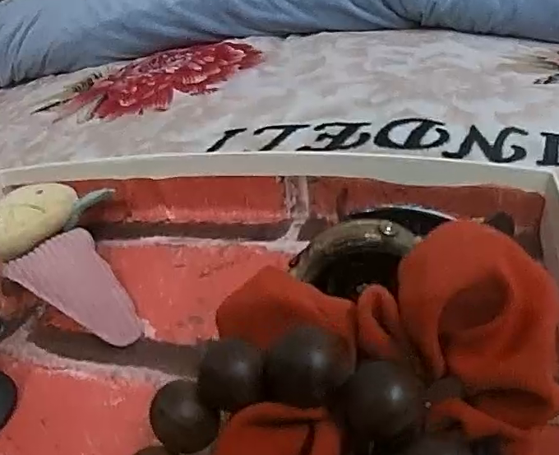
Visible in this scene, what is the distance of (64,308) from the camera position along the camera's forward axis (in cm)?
19.9

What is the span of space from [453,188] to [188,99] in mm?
318

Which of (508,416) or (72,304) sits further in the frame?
(72,304)

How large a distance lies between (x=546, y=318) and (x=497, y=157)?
0.675ft

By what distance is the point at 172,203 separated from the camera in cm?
26.5

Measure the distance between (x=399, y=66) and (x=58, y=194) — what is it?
340mm

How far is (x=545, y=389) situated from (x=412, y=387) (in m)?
0.030

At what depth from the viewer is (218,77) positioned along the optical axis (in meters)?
0.530

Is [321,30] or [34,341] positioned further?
[321,30]

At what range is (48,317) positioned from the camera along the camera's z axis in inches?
8.38

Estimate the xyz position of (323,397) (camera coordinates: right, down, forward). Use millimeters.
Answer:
(9, 37, 106)

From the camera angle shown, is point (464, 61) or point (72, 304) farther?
point (464, 61)

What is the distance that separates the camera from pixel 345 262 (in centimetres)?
15.7

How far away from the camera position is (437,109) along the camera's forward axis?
1.137ft

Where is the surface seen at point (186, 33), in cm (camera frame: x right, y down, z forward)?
(-14.4, -27.2, 67.4)

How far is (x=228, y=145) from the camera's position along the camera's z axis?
0.348 meters

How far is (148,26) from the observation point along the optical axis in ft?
2.236
